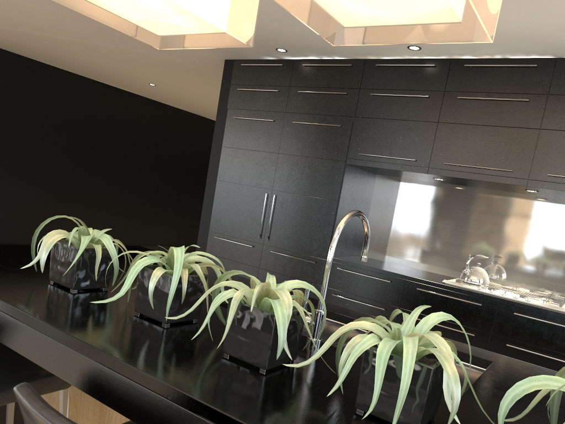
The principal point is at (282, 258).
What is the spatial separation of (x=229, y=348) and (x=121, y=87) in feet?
25.1

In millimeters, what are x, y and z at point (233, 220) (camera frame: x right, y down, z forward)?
(-489, -382, 4875)

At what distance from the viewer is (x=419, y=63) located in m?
3.83

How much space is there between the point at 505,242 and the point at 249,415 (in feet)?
12.4

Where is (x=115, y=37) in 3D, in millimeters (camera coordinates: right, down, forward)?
(-1661, -2195, 4830)

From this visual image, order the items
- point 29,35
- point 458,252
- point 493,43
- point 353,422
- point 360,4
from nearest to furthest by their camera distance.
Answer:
point 353,422 < point 360,4 < point 493,43 < point 458,252 < point 29,35

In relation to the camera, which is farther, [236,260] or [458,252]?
[236,260]

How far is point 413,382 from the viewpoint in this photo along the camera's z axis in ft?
3.19

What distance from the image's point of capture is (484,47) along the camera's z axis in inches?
134

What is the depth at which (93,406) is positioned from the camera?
2084 millimetres

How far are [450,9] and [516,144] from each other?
2447mm

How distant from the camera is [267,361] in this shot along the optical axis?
3.84 feet

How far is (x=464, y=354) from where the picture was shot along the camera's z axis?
169 cm

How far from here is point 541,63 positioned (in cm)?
337

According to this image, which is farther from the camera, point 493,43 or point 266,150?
point 266,150

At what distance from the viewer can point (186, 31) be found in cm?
196

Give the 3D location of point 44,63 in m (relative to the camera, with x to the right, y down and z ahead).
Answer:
(-3.35, -2.75, 6.86)

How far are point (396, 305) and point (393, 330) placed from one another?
3.03 metres

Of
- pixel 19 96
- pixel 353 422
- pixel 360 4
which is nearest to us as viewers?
pixel 353 422

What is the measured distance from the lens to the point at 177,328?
1402mm

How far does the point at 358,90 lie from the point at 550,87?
4.75 ft

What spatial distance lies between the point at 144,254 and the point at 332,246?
22.0 inches
